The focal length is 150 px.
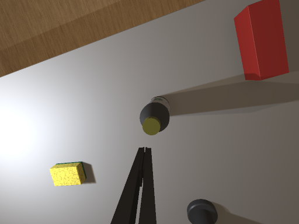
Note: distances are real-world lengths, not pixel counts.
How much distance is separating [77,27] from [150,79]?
1.259 m

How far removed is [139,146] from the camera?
46.3 cm

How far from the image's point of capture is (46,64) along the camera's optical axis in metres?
0.444

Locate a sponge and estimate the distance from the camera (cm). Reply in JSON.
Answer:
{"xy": [68, 174], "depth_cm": 47.8}

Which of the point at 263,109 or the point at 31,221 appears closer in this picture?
the point at 263,109

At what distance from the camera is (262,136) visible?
1.342 ft

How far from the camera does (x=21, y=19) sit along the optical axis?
1.354 m

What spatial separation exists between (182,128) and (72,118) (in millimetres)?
334

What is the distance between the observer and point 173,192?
48.2cm

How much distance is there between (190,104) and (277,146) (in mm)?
259

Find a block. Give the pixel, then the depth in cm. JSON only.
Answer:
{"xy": [262, 40], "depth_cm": 30.3}

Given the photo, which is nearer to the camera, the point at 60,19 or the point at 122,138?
the point at 122,138

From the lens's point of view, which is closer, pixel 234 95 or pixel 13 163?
pixel 234 95

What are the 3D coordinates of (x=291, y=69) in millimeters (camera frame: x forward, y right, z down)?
(366, 342, -103)

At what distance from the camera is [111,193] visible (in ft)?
1.685

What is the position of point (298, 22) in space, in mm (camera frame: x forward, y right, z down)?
(345, 338, -201)

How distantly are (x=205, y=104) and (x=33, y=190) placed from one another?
26.15 inches

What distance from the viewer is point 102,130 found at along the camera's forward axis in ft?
1.531

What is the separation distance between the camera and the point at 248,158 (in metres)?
0.427

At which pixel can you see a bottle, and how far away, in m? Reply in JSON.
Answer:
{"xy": [157, 112], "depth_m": 0.280}
